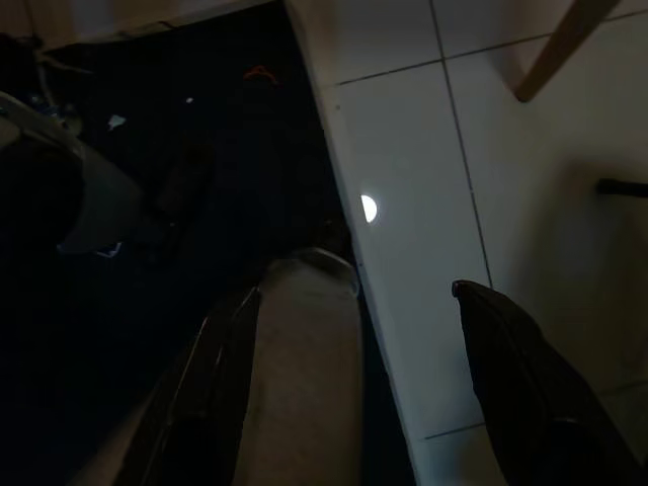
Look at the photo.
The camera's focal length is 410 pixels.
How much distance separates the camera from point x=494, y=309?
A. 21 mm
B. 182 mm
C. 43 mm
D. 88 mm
D
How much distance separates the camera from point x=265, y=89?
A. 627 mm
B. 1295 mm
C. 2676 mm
A
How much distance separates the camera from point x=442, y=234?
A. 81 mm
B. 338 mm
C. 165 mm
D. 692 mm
D
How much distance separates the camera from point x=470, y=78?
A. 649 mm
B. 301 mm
A
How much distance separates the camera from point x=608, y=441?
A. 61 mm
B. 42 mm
A
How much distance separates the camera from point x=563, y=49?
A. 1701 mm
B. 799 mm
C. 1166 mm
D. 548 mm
D
